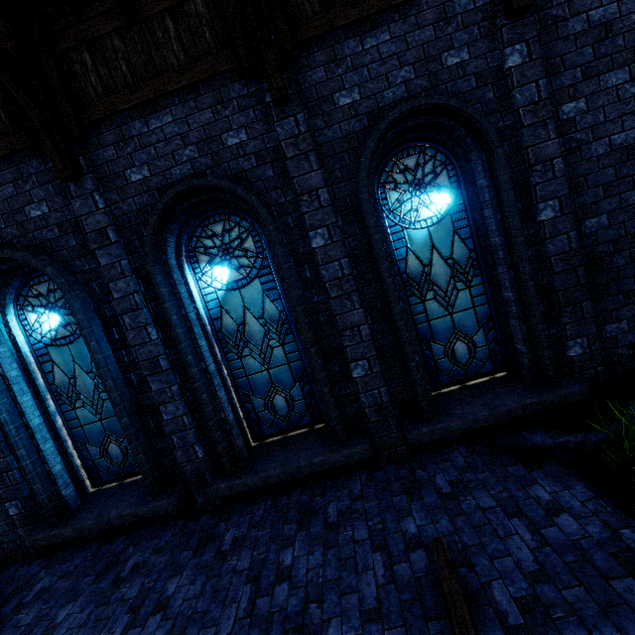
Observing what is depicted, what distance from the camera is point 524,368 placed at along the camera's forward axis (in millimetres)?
4625

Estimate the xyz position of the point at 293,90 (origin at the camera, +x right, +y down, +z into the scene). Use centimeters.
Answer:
(-31, -292, 409)

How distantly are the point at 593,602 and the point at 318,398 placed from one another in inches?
128

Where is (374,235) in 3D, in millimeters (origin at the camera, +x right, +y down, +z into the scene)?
(740, -1061, 4117)

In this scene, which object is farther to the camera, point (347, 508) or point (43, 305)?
point (43, 305)

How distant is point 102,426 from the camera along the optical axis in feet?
17.6

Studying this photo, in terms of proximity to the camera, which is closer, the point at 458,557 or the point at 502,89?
the point at 458,557

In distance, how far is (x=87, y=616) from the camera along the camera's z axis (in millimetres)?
3857

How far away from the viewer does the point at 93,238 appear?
445 cm

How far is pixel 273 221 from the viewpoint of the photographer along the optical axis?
4.17 metres

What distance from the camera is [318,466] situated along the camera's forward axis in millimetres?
4516

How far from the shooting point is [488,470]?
411cm

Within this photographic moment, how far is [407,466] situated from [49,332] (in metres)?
6.03

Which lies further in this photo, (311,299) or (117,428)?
(117,428)

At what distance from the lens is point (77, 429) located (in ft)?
17.7

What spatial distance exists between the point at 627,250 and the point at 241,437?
20.1 feet

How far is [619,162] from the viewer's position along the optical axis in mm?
4141

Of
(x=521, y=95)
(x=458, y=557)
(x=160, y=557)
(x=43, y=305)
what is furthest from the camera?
(x=43, y=305)

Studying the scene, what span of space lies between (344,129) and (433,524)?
4.96 meters

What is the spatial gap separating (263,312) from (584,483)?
4.51m

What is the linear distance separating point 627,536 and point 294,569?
327 centimetres

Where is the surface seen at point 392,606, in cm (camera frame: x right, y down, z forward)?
(68, 264, 290)

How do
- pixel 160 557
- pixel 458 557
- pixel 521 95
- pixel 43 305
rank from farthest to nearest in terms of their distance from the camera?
pixel 43 305, pixel 160 557, pixel 521 95, pixel 458 557
